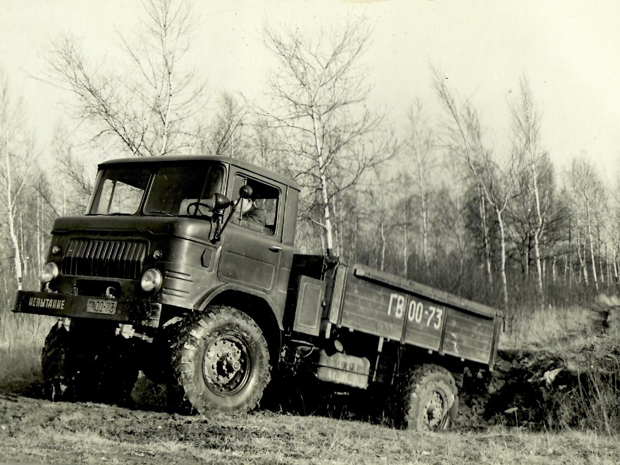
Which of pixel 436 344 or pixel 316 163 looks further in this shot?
pixel 316 163

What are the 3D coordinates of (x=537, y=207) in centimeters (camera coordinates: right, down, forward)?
(850, -92, 2291)

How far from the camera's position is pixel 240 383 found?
597 centimetres

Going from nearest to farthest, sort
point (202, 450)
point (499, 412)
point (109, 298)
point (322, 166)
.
point (202, 450)
point (109, 298)
point (499, 412)
point (322, 166)

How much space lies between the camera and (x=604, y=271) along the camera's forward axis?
3381cm

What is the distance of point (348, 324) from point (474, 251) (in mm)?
26502

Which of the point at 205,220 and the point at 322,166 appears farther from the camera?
the point at 322,166

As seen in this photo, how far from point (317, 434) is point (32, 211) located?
94.4 feet

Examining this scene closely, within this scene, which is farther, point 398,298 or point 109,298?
point 398,298

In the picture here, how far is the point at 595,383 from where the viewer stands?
8.15 metres

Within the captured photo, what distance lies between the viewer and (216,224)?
591 cm

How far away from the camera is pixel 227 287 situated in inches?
231

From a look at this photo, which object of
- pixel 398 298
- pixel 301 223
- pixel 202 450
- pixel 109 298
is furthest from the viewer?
pixel 301 223

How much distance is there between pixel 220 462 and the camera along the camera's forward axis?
168 inches

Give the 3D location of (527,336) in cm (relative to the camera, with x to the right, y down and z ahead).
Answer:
(515, 246, 1454)

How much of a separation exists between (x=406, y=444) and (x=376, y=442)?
0.30 metres

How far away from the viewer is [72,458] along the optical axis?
4.02 metres

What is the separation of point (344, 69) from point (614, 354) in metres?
8.85

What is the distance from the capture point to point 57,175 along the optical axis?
2526 centimetres

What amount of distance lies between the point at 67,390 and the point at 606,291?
62.2 ft

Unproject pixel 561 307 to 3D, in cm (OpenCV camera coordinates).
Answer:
(727, 217, 1778)

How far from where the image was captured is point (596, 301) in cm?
1892

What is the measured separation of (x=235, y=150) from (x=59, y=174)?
34.6 ft
